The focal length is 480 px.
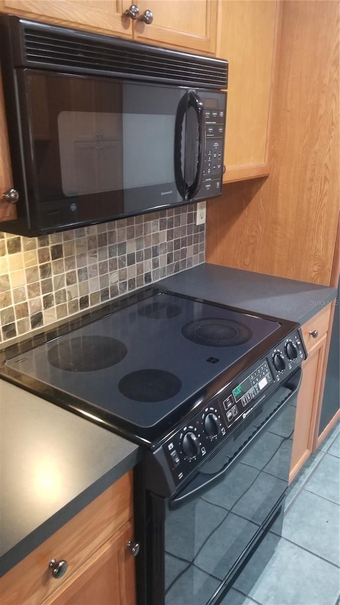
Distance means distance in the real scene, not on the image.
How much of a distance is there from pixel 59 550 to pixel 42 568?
0.13ft

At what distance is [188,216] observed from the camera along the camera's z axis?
1983mm

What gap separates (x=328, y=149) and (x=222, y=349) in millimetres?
904

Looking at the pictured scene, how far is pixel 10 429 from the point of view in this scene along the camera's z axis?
1.00 metres

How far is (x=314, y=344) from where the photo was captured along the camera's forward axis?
183cm

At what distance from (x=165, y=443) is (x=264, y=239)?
123 cm

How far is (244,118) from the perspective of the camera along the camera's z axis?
1.66 m

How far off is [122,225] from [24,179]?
0.72 metres

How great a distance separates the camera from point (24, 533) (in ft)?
2.45

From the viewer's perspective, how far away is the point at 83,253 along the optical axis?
60.4 inches

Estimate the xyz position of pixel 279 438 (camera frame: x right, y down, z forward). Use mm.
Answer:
(345, 430, 1519)

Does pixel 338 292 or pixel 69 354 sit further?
pixel 338 292

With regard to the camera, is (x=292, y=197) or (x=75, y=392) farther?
(x=292, y=197)

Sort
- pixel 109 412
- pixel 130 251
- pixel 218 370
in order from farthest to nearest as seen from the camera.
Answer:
pixel 130 251 → pixel 218 370 → pixel 109 412

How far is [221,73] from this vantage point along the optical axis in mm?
1378

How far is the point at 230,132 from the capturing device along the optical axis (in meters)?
1.61

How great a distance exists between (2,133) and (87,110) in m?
0.19

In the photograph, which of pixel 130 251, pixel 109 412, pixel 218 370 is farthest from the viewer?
pixel 130 251

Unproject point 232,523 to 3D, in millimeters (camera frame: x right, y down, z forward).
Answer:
(175, 620, 1346)

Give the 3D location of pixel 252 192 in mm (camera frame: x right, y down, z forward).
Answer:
(339, -454, 1981)

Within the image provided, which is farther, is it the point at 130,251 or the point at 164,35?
the point at 130,251

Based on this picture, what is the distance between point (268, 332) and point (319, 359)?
0.59 meters

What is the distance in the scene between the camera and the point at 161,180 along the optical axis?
1.29 m
